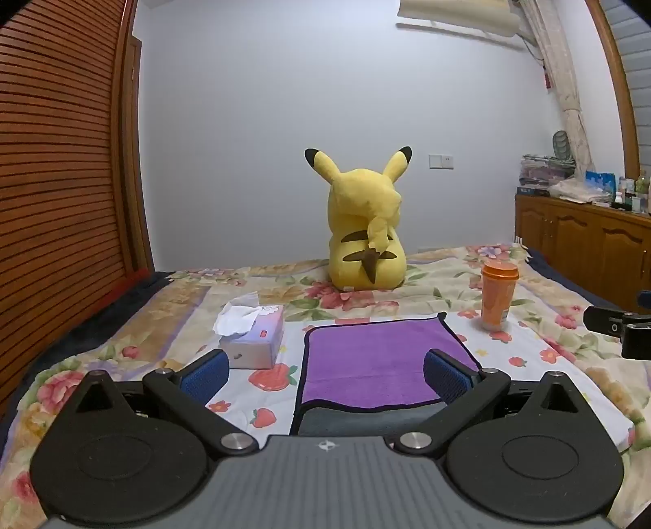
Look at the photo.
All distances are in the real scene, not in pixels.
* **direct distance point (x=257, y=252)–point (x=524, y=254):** 1497 millimeters
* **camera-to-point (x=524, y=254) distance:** 1029 millimeters
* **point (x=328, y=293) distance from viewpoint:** 878 millimeters
